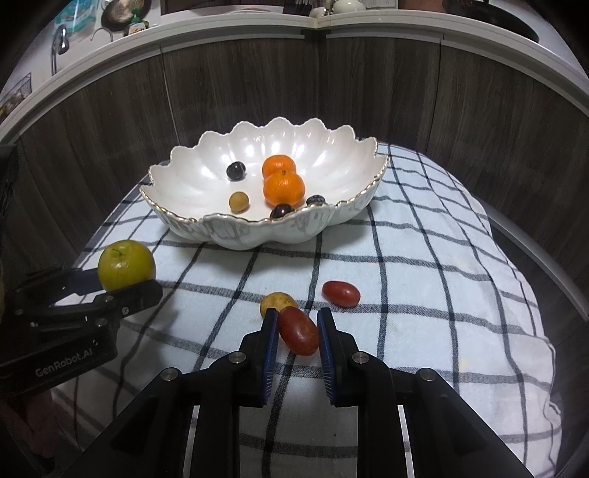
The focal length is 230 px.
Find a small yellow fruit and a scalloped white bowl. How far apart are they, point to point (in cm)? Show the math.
Small yellow fruit: pixel (279, 300), depth ≈ 15.2 cm
Scalloped white bowl: pixel (206, 224), depth ≈ 14.8 cm
Gap across the image ≈ 7.3 cm
Depth gap = 15.2 − 14.8 = 0.4 cm
Distance = √(gap across the image² + depth gap²) = √(7.3² + 0.4²) = 7.3 cm
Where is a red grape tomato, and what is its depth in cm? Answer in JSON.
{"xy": [298, 330], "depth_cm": 11.7}
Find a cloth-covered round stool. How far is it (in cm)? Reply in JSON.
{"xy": [460, 294], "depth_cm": 16.4}
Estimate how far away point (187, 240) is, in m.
0.233
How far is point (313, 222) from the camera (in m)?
0.162
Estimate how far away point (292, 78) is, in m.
0.509
